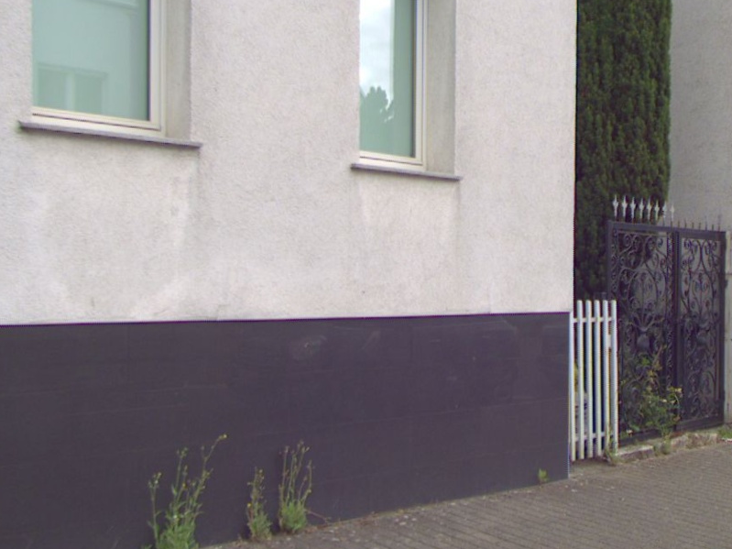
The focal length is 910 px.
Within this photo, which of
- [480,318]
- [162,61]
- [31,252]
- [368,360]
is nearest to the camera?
[31,252]

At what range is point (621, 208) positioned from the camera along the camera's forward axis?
7.61 m

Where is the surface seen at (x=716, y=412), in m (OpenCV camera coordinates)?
(3.28, 1.24, 8.33)

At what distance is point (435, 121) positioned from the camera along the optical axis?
19.3 feet

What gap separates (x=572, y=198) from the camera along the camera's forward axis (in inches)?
307

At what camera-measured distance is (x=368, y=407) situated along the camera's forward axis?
206 inches

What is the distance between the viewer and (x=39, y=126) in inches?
162

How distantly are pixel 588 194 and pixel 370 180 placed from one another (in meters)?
3.12

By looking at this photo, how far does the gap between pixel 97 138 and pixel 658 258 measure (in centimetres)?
627

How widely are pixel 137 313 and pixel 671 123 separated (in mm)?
6352

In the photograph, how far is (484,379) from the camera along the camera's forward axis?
19.2 feet

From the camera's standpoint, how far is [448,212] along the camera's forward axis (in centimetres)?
570

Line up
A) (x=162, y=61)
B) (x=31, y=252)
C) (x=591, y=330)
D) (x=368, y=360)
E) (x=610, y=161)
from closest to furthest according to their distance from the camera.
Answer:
(x=31, y=252) → (x=162, y=61) → (x=368, y=360) → (x=591, y=330) → (x=610, y=161)

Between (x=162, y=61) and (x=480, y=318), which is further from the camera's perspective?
(x=480, y=318)

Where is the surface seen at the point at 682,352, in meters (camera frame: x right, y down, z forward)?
(2.78, 0.66, 7.83)

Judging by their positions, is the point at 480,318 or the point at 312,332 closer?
the point at 312,332

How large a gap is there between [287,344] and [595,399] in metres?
3.05

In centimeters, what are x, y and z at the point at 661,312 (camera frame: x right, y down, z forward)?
(258, 32, 779)

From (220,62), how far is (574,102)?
3975 millimetres

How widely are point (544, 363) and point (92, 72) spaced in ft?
11.3

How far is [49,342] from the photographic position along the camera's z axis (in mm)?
4122

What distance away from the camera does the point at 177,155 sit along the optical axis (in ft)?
14.8

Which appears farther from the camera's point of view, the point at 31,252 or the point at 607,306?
the point at 607,306
